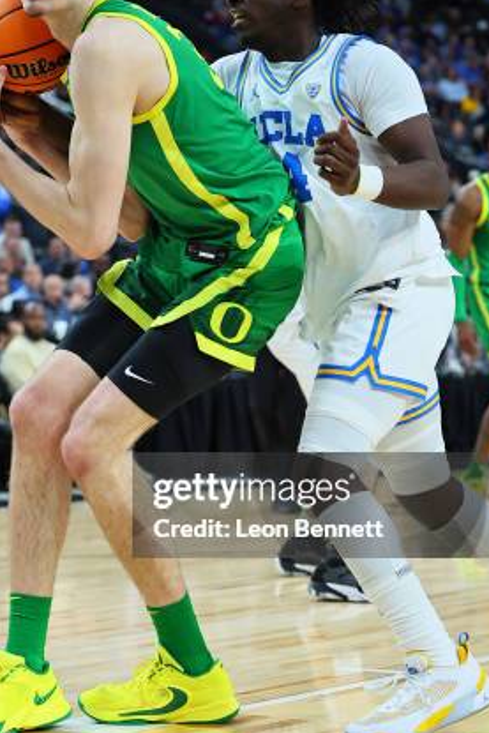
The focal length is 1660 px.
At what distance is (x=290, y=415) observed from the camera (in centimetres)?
902

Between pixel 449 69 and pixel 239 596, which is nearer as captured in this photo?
pixel 239 596

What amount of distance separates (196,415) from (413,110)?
293 inches

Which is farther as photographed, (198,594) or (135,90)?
(198,594)

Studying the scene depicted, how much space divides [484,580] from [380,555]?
10.6 feet

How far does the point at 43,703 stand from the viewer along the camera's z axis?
3.93m

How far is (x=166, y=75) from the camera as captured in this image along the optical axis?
12.5 feet

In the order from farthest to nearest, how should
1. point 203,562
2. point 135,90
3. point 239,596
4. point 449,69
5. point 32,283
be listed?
point 449,69 → point 32,283 → point 203,562 → point 239,596 → point 135,90

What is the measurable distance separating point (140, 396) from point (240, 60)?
3.74 ft

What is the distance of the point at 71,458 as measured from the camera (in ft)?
12.4

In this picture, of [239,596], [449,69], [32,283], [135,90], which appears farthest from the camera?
[449,69]

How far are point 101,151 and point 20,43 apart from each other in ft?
1.55

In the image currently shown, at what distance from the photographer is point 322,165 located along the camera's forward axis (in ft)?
12.2

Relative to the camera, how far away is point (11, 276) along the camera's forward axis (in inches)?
502

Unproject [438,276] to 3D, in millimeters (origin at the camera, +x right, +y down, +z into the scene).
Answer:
(495, -230, 4239)

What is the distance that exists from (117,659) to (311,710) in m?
0.92

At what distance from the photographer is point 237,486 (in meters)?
9.76

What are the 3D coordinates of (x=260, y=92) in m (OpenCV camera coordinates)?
(0.04, -0.71, 4.32)

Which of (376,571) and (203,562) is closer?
(376,571)

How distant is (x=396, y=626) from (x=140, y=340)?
35.3 inches

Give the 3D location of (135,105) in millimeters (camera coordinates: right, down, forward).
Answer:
(-251, -600, 3797)

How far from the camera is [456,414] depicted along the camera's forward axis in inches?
531

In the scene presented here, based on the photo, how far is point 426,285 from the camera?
13.8 feet
